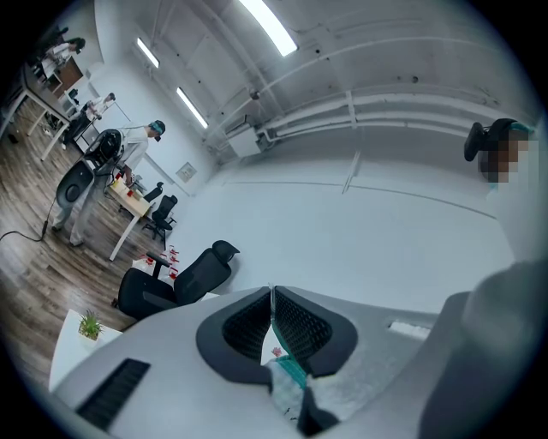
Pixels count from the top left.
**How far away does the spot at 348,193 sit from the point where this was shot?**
approx. 1.05 meters

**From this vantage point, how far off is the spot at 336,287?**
approx. 0.68 meters

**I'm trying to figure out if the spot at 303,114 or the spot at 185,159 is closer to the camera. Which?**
the spot at 303,114

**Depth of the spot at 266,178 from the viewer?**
approx. 1.98 meters

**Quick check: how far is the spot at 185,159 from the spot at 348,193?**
approx. 4.65 meters

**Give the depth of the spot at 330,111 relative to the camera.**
approx. 1.23 meters

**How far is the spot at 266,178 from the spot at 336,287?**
approx. 1.73 meters

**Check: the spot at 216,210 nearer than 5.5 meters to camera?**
yes

